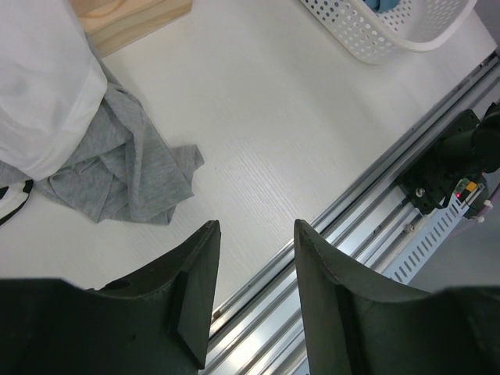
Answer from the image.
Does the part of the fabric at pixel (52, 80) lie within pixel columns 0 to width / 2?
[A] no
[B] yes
[B] yes
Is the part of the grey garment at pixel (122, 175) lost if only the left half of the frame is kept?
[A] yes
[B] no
[B] no
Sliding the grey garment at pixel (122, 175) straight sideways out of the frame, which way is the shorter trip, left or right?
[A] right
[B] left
[B] left
